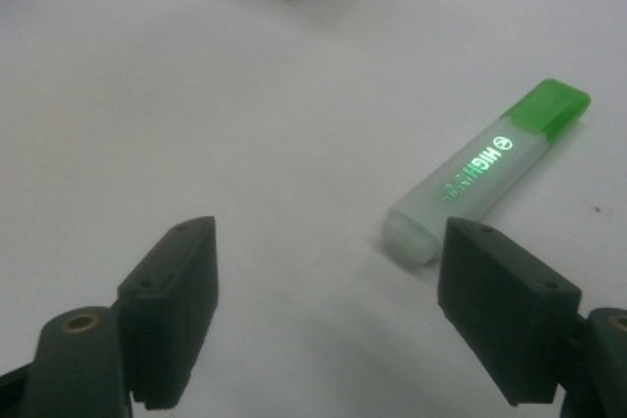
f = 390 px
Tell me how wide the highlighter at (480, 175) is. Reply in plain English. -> Best guess: 2.6 cm.
